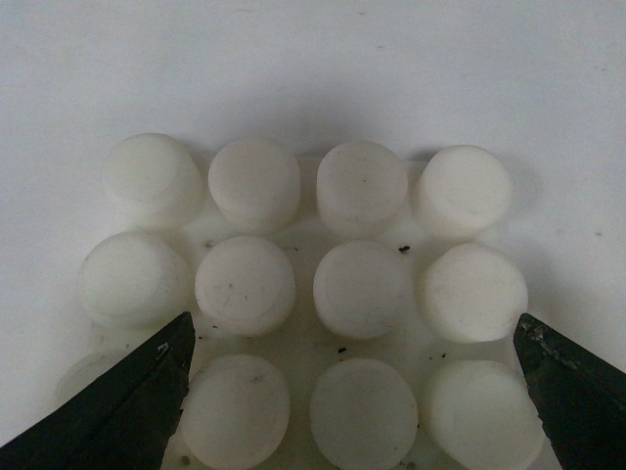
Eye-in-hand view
1. Depth estimate for point 112,419, please.
(A) 1.3 inches
(B) 2.7 inches
(C) 5.3 inches
B
2. farther from camera: point 403,83 than point 137,372?
(A) Yes
(B) No
A
3. Distance from point 94,225 to point 112,419?
(A) 3.0 inches
(B) 5.1 inches
(C) 8.5 inches
(D) 1.8 inches
A
4. Tell me how far into the scene point 94,225 sits, measured from the camera.
(A) 4.9 inches
(B) 7.5 inches
A
5. Are the camera and point 407,156 separated by more than 2 inches?
(A) No
(B) Yes
B
6. Point 403,83 and point 451,338: distance?
(A) 6.4 inches
(B) 11.8 inches
(C) 3.5 inches
C
7. How far is point 451,338 from where the picture was taken?
(A) 2.5 inches
(B) 4.0 inches
B
